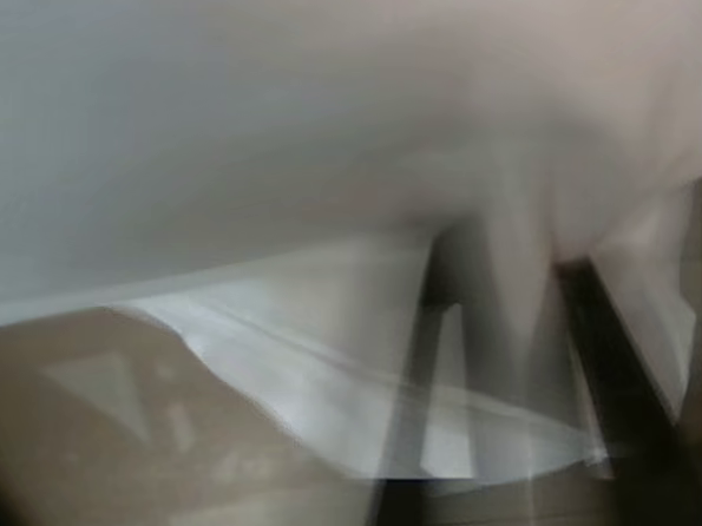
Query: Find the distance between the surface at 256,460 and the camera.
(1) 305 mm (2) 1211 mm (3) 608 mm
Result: 3
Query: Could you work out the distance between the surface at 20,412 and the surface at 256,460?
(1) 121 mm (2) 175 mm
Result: 2
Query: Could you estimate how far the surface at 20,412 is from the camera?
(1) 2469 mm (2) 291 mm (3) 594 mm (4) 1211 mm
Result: 3
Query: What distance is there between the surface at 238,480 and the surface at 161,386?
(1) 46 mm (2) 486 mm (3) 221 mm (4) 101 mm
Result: 4
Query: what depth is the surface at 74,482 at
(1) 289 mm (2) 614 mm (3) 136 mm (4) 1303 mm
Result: 2
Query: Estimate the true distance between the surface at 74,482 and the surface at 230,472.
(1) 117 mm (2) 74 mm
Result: 1
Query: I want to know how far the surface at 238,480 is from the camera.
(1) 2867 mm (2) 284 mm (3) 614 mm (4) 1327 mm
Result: 3
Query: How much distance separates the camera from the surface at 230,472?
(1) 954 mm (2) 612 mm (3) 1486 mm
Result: 2
